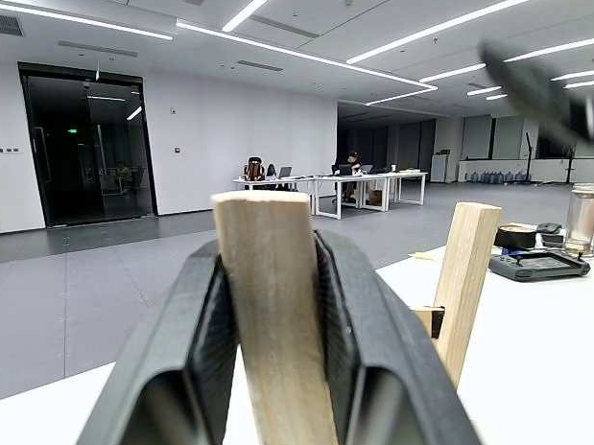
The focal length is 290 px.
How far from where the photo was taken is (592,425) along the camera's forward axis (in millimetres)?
281

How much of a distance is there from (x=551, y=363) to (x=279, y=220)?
490 millimetres

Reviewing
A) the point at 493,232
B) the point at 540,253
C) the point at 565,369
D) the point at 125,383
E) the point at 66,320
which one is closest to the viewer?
the point at 125,383

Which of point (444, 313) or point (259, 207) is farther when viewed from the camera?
point (444, 313)

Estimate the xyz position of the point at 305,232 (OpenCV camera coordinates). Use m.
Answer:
(0.002, 0.003, 0.076)

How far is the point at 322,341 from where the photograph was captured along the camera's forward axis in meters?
0.08

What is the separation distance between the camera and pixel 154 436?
0.06 m

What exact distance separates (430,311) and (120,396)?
231 mm

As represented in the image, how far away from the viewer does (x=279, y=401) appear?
0.08m

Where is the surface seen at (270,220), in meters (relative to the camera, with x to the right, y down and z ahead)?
(-0.007, -0.001, 0.073)

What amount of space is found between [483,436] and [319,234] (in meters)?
0.34

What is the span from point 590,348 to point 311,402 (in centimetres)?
53.1

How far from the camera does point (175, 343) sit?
58 millimetres

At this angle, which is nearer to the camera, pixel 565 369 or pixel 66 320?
pixel 565 369

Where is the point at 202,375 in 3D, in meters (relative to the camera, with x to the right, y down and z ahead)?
(-0.019, 0.032, 0.059)

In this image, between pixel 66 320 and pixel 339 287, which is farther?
pixel 66 320

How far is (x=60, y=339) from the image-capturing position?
1.50 metres

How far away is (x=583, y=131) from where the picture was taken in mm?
223

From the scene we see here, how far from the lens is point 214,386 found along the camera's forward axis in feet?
0.21

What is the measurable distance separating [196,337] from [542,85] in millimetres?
288

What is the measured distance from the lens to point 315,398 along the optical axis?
3.32 inches

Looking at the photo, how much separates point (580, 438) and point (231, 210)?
41.1 cm

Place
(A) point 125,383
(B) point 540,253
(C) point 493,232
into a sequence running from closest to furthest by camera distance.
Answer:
(A) point 125,383 < (C) point 493,232 < (B) point 540,253
